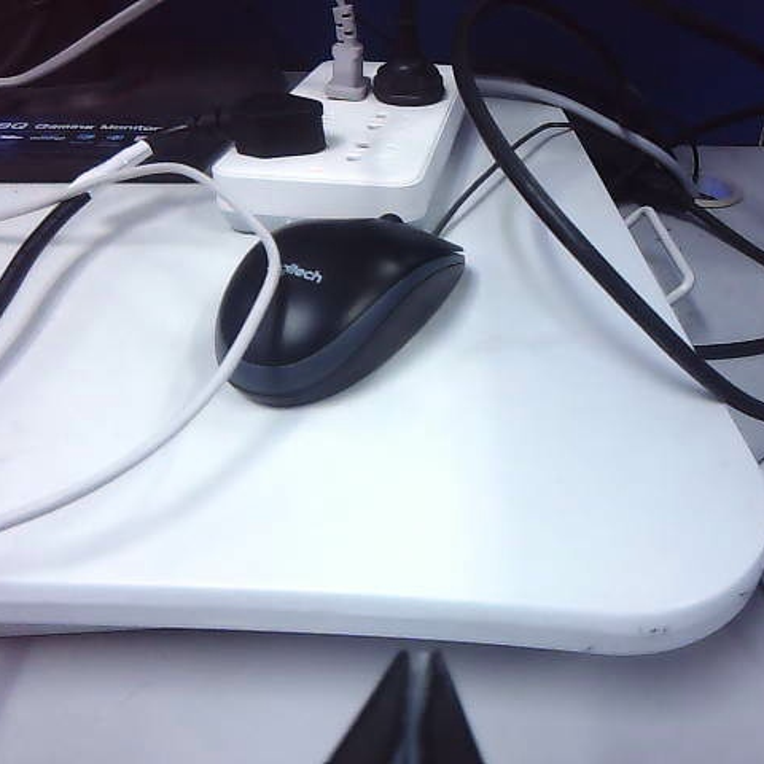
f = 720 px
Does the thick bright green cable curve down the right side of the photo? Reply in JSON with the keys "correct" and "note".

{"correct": false, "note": "The thick cable curving down the right side is black, not bright green."}

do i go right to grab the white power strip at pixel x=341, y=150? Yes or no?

No

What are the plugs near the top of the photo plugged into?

A white power strip

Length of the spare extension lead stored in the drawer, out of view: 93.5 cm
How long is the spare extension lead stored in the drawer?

The spare extension lead is 93.5 cm long.

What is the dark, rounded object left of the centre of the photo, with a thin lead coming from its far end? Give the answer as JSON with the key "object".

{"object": "computer mouse"}

